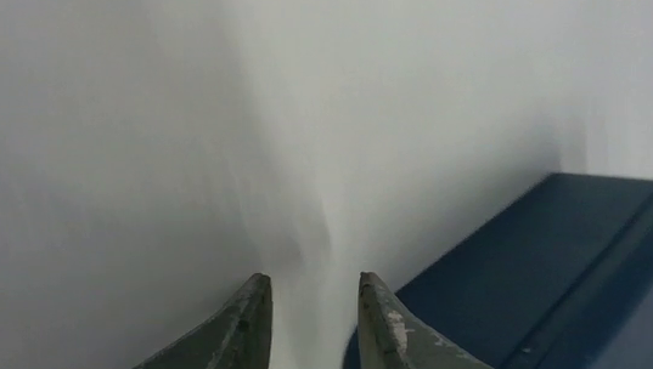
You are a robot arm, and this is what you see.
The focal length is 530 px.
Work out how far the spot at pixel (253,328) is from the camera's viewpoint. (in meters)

0.107

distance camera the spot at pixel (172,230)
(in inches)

5.1

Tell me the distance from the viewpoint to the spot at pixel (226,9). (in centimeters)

13.5

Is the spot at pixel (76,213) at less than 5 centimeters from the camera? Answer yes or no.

no

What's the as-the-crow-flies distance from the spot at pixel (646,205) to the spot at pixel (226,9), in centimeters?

18.7

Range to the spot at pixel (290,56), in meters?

0.150

